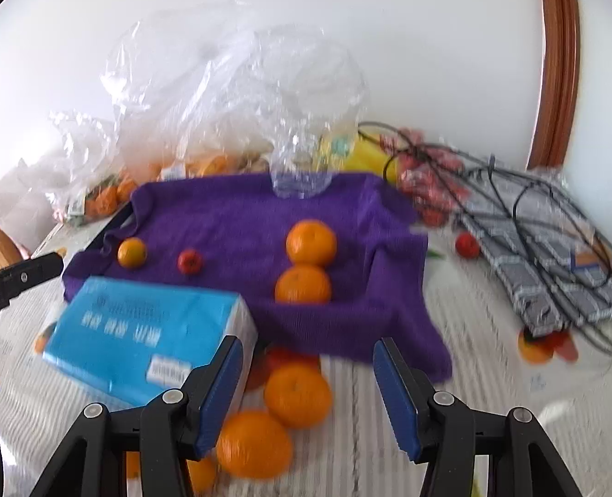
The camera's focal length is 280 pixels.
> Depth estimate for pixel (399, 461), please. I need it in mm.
Approximately 128 mm.
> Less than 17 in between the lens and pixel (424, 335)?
yes
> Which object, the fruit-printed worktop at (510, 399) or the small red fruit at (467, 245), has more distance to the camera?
The more distant is the small red fruit.
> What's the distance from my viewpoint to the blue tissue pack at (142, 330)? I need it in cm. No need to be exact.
The depth is 15 cm.
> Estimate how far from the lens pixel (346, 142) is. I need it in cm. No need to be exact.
Its depth is about 31 cm.
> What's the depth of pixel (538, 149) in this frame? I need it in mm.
Roughly 391 mm from the viewpoint.
